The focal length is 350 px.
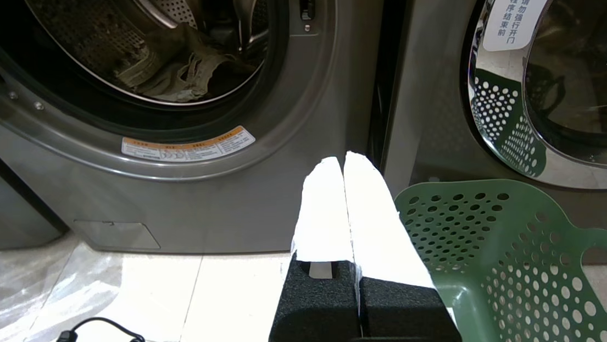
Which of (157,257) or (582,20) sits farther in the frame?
(157,257)

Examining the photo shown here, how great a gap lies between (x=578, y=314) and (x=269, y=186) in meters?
0.53

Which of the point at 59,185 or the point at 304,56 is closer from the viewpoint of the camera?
the point at 304,56

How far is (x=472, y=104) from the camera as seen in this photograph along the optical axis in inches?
18.87

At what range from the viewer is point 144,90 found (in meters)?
0.68

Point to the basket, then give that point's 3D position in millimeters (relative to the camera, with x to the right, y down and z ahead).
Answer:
[515, 257], at (393, 160, 640)

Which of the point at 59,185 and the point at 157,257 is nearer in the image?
the point at 59,185

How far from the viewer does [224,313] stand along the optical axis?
773 mm

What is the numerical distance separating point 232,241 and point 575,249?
64.4 centimetres

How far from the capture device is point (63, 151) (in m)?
0.62

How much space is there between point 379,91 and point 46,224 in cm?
83.2

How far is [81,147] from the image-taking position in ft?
2.07

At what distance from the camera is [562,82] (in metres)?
0.45

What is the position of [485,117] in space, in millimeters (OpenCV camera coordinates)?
(256, -75, 492)

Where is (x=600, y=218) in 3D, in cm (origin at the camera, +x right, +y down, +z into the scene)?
(55.8, 8.9, 64.4)

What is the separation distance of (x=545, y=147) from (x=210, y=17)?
856 mm

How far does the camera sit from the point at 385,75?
0.56 metres

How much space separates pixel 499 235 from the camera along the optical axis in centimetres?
66.4
